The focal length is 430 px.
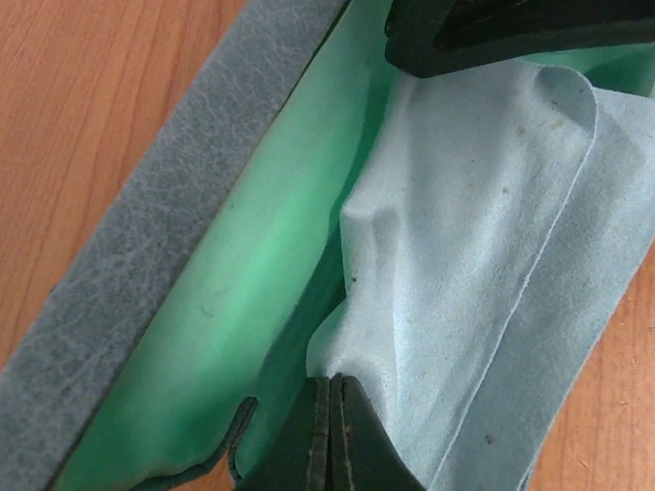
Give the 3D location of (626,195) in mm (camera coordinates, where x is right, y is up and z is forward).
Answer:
(80, 14, 116)

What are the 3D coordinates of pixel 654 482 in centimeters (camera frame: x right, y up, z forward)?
(8.5, -6.1, 11.2)

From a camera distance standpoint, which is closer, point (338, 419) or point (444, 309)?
point (338, 419)

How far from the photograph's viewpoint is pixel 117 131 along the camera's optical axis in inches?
6.49

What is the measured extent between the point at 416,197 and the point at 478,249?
0.021m

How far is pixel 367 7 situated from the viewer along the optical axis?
110mm

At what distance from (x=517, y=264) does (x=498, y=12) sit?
0.063 metres

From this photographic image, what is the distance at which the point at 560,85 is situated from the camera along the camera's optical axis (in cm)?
12.0

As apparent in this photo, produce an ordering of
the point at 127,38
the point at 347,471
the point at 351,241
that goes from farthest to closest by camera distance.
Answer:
1. the point at 127,38
2. the point at 351,241
3. the point at 347,471

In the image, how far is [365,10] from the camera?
4.30 inches

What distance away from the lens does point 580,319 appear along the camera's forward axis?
11.2cm

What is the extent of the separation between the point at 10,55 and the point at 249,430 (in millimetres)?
187

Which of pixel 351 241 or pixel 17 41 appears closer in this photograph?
pixel 351 241

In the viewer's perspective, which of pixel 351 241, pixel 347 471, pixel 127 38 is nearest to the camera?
pixel 347 471

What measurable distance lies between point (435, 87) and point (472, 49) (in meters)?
0.020

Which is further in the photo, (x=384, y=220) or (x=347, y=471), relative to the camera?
(x=384, y=220)

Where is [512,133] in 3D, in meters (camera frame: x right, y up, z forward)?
(0.051, 0.031, 0.119)

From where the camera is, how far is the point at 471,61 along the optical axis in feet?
0.366

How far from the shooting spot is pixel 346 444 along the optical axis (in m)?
0.063

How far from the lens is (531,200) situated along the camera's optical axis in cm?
11.7

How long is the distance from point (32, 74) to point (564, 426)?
9.16 inches

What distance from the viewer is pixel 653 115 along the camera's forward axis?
11.8 cm

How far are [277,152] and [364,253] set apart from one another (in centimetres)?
3.2
